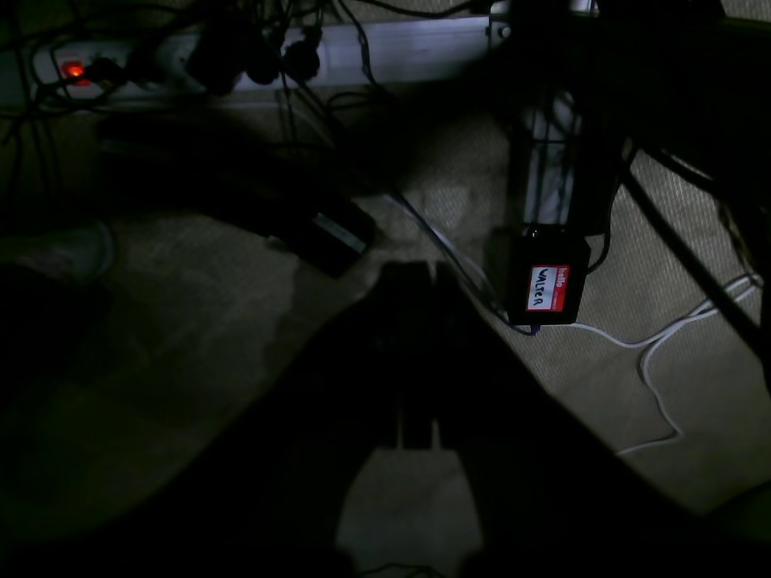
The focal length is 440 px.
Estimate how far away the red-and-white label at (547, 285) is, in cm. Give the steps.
Physical size: about 6.7 cm
Opposite edges: (544, 311), (550, 265)
Size in the image = sqrt((550 - 544)^2 + (311 - 265)^2) = 46 px
Depth = focal length * physical size / size in the image = 440 * 6.7 / 46 = 64.1 cm
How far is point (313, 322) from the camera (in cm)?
69.9
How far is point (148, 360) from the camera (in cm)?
74.7
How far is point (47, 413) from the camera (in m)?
0.825
